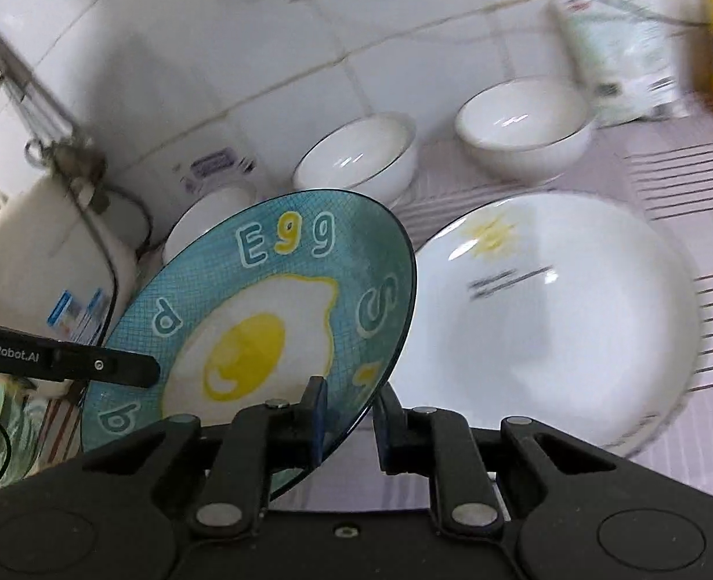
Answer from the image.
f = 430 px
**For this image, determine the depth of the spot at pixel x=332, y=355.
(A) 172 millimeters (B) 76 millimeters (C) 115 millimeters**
(A) 172 millimeters

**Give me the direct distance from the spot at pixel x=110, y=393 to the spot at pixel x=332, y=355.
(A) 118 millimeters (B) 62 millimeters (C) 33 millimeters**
(A) 118 millimeters

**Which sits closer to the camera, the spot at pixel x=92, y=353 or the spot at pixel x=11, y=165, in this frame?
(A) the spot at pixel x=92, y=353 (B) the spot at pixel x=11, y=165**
(A) the spot at pixel x=92, y=353

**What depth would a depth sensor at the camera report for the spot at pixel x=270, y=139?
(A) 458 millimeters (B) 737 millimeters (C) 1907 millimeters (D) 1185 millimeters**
(A) 458 millimeters

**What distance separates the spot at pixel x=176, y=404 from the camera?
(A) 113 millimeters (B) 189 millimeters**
(B) 189 millimeters

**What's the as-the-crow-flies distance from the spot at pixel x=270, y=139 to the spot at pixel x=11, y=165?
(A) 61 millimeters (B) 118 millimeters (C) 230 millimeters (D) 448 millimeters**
(D) 448 millimeters

